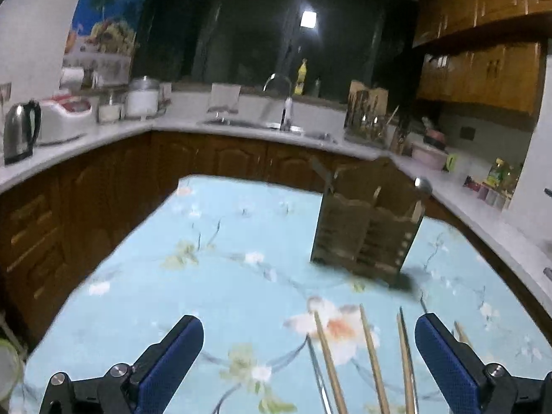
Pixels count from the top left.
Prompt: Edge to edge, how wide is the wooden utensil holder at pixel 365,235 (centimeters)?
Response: It measures about 14.4 cm.

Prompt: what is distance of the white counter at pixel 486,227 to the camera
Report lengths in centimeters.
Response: That's 64.5 cm.

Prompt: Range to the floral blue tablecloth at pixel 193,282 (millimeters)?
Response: The depth is 313 mm.

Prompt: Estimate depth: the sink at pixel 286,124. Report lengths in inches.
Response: Its depth is about 63.0 in.

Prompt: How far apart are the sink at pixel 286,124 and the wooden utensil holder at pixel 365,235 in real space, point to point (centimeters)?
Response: Somewhere around 147.2 cm.

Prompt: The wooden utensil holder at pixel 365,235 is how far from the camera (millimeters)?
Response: 370 mm, roughly.

